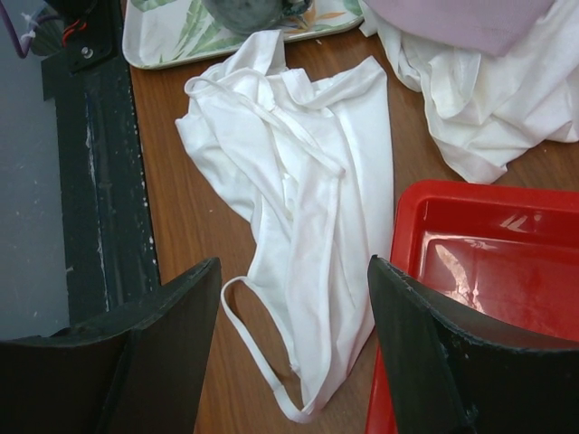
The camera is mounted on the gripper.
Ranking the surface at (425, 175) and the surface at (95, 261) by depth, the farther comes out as the surface at (95, 261).
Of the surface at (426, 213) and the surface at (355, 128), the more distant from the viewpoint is the surface at (355, 128).
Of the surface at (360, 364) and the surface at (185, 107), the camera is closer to the surface at (360, 364).
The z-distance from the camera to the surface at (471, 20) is 26.0 cm.
